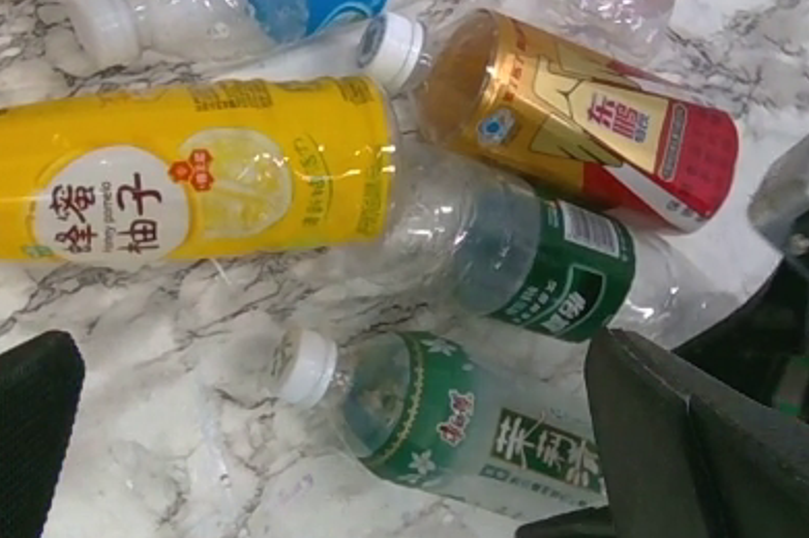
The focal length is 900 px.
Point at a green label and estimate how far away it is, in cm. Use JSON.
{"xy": [570, 296], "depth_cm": 39.1}
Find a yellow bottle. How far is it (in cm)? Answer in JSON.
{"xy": [125, 178], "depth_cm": 30.8}
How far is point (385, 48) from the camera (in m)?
0.370
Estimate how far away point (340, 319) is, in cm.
40.8
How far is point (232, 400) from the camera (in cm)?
38.7
